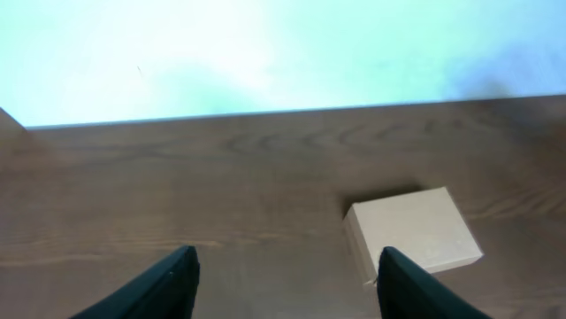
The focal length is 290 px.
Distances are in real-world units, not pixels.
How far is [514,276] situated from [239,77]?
726 mm

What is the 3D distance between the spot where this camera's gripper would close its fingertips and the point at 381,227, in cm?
47.9

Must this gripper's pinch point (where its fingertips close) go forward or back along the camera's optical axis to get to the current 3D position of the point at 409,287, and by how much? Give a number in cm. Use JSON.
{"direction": "back", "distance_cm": 2.3}

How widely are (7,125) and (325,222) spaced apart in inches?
31.46

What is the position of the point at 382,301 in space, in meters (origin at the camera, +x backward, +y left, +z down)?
(-0.090, -0.031, 0.044)

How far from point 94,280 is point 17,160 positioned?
15.72 inches

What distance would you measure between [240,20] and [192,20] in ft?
0.30

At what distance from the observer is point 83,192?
0.68m

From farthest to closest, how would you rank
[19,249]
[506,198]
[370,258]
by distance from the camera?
[506,198]
[19,249]
[370,258]

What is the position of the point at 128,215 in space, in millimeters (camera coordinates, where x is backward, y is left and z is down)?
(-646, 355, 125)

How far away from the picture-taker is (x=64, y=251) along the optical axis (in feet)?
1.97

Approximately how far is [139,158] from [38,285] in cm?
32.5

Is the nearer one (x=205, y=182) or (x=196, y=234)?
(x=196, y=234)

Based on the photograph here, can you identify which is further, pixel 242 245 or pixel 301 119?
pixel 301 119

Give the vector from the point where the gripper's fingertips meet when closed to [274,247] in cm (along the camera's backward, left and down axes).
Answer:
(-51.5, 2.2, 15.2)

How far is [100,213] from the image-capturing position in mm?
649

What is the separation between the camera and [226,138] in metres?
0.77

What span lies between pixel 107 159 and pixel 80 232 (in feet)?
0.62

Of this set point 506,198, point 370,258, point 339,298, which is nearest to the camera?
point 370,258

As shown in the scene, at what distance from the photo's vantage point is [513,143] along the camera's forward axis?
767 mm

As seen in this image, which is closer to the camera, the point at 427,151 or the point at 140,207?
the point at 140,207

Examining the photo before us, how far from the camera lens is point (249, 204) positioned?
26.18 inches

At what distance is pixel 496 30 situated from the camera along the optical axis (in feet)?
2.09

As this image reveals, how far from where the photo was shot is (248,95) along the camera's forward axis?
725 millimetres

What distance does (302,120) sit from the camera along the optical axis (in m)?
0.81

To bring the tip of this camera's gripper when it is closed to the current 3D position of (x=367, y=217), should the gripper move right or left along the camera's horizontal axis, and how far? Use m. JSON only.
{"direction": "right", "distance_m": 0.155}

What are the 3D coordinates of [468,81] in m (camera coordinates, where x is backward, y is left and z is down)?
(-0.762, -0.489, -0.212)
